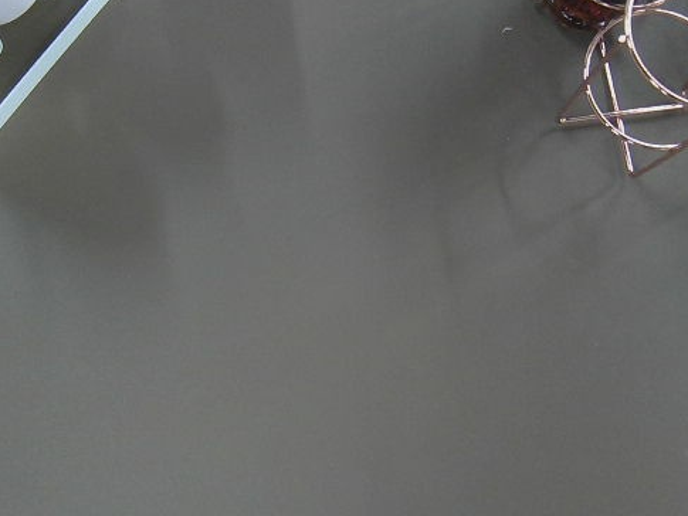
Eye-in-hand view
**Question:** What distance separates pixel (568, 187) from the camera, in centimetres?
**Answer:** 43.4 centimetres

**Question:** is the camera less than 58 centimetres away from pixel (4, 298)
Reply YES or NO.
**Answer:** YES

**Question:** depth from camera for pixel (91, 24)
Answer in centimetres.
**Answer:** 45.2 centimetres

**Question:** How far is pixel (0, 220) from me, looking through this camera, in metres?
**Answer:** 0.428 metres

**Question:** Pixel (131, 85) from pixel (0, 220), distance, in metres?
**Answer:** 0.121 metres

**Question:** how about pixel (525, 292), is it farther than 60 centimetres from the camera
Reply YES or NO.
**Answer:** NO

